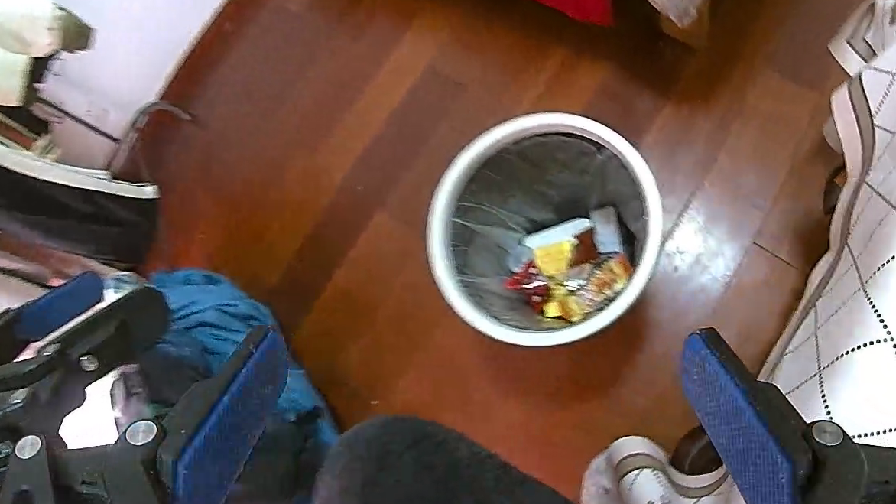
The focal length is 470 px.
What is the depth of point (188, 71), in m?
1.413
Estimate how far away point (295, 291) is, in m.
0.920
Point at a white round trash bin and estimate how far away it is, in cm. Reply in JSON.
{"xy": [534, 171], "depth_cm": 59.1}
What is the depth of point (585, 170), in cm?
57.4
